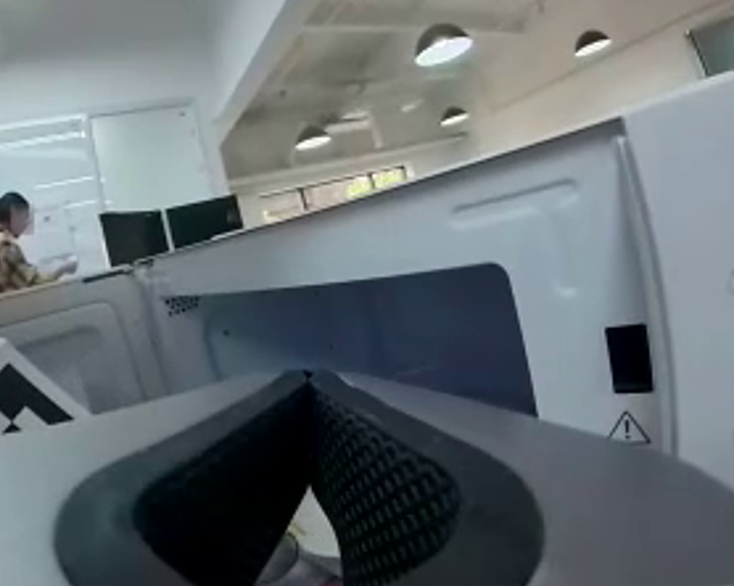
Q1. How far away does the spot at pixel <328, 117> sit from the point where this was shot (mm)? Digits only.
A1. 4629

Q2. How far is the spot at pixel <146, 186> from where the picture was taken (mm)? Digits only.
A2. 2866

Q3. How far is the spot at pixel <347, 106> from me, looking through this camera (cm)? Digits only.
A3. 470.1

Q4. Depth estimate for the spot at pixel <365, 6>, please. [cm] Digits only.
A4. 333.7

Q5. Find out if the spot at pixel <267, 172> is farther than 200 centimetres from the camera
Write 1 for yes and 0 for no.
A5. 1

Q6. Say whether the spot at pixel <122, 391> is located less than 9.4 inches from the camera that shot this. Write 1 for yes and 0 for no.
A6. 0

